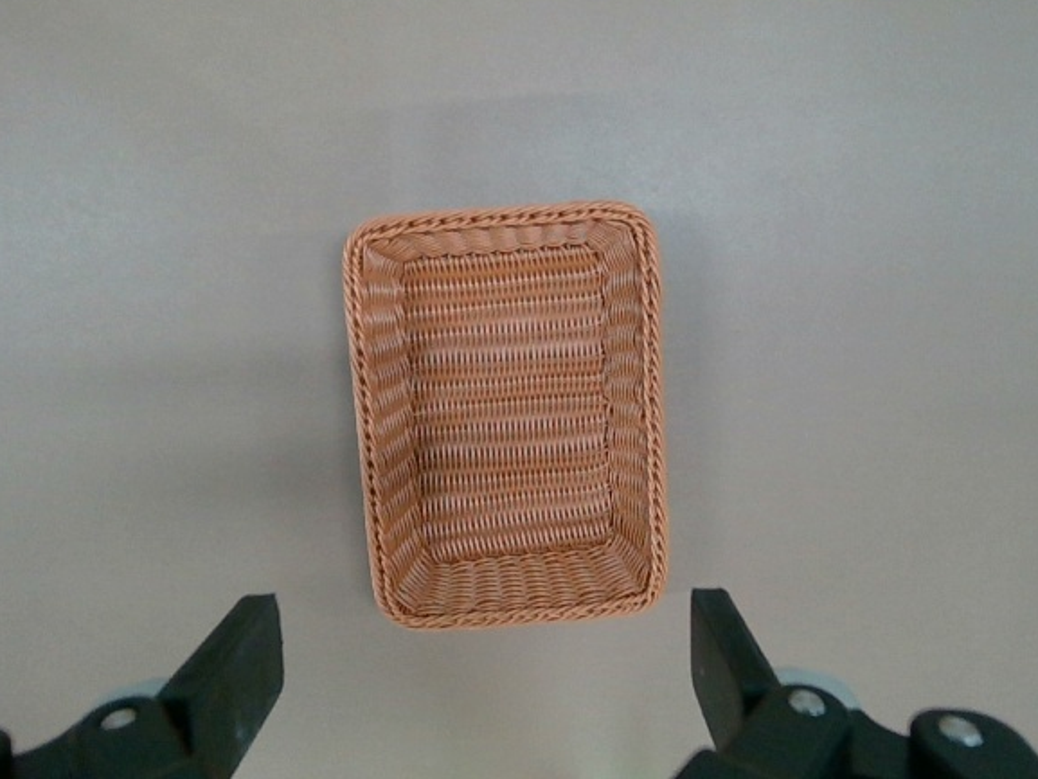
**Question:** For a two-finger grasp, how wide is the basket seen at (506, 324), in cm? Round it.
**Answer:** Looks like 24 cm.

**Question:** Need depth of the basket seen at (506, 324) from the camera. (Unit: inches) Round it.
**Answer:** Roughly 23 in from the viewpoint.

